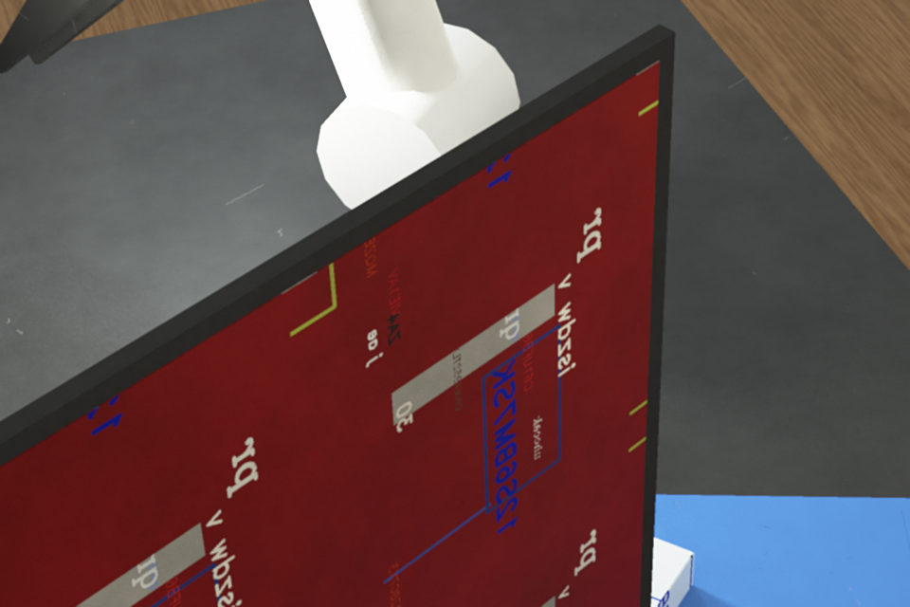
I'd like to know which is nearer the camera: the spot at column 618, row 55 or the spot at column 752, row 79.
The spot at column 618, row 55.
Based on this photo, what's the distance between the spot at column 681, row 589 and the spot at column 618, row 55?
Around 479mm.
Of the spot at column 305, row 202 and the spot at column 507, row 350, which is a longer way from the camera?
The spot at column 305, row 202.
Report the depth value at the spot at column 680, row 533.
Around 1206mm.
For this image, determine the depth of the spot at column 681, row 589.
Around 1158mm.
